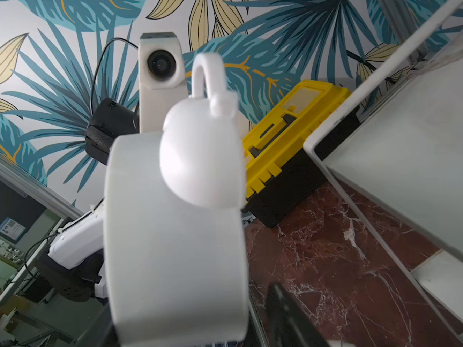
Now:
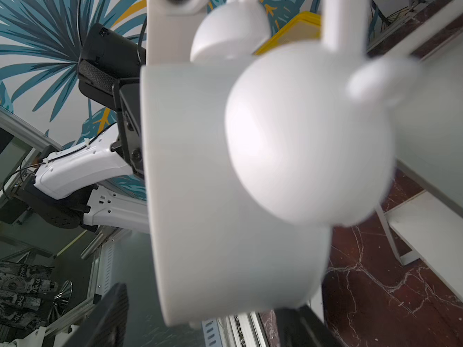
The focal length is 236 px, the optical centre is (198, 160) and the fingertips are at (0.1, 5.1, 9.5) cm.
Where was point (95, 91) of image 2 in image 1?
[98, 152]
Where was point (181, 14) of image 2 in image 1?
[164, 87]
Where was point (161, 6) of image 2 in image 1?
[149, 83]
